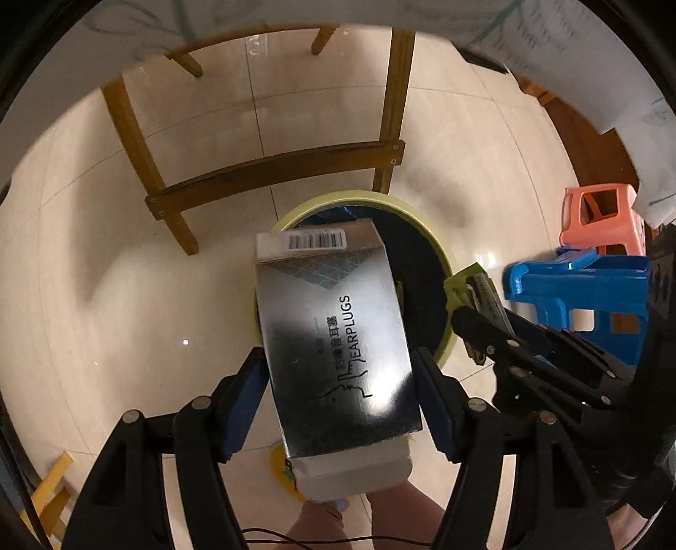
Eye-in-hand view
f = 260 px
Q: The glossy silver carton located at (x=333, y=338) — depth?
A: It's about 9.9 cm away.
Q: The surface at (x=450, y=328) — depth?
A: It's about 27.4 cm away.
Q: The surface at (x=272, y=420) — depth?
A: It's about 47.3 cm away.
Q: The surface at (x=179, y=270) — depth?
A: It's about 45.1 cm away.
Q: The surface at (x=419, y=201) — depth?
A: It's about 53.5 cm away.
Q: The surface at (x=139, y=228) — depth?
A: It's about 43.4 cm away.
